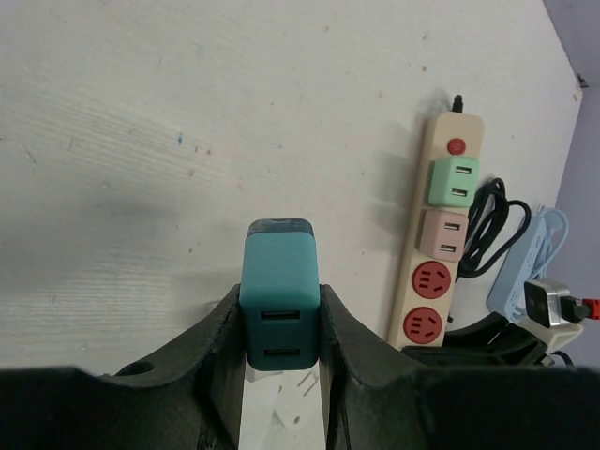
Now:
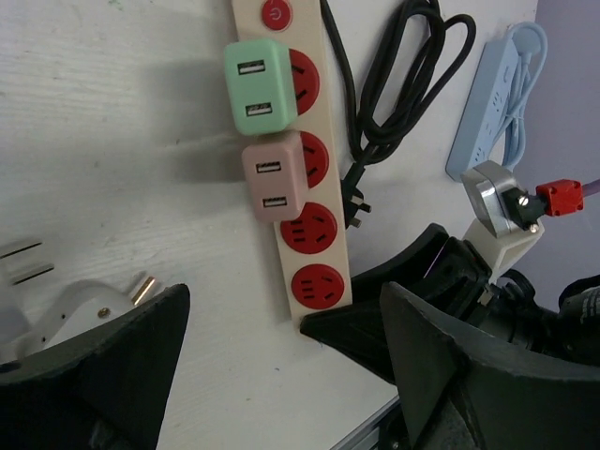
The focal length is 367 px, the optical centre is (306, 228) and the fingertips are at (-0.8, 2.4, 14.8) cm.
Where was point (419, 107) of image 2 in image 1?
[496, 252]
